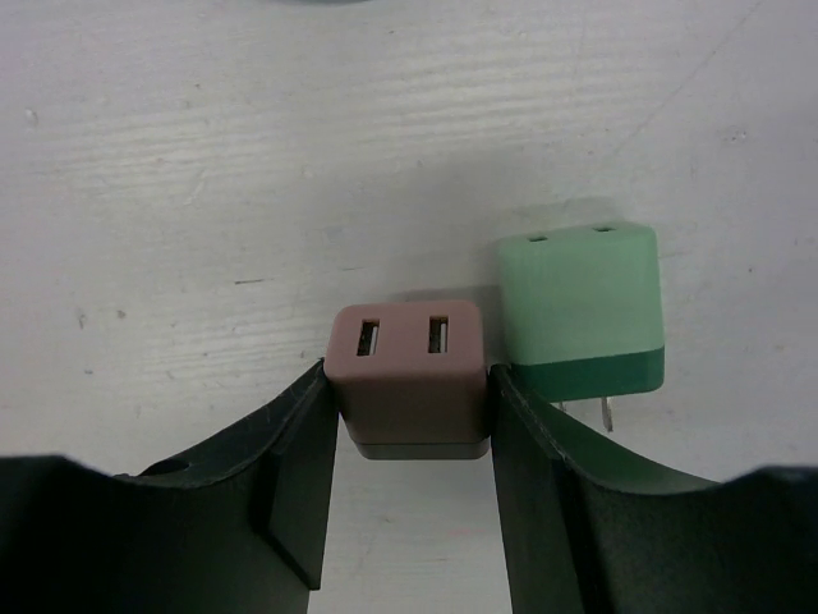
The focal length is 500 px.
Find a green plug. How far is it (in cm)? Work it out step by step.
Pixel: (580, 288)
Edges: (506, 334), (663, 322)
Size in the image = √((663 − 506)² + (334 − 322)²) = 157 px
True size ≈ 4.1 cm
Distance from the camera = focal length × true size ÷ size in the image = 500 × 4.1 ÷ 157 = 13.1 cm
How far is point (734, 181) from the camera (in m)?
0.142
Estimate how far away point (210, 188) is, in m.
0.156
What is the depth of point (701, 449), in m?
0.166
